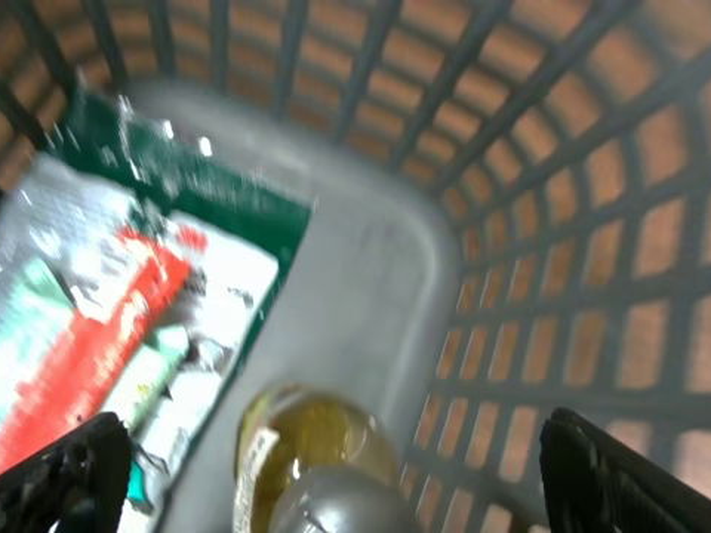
What is the Euclidean distance between the surface at (563,391) and the surface at (131,433)? (in cm) Reply in plain English.
Roughly 18.1 centimetres.

If I'm looking through this camera, how far away is the surface at (563,391)? (in cm) Reply in plain English.
16.6 centimetres, roughly.

farther from camera: the surface at (504,453) than the surface at (131,433)? True or false?
False.

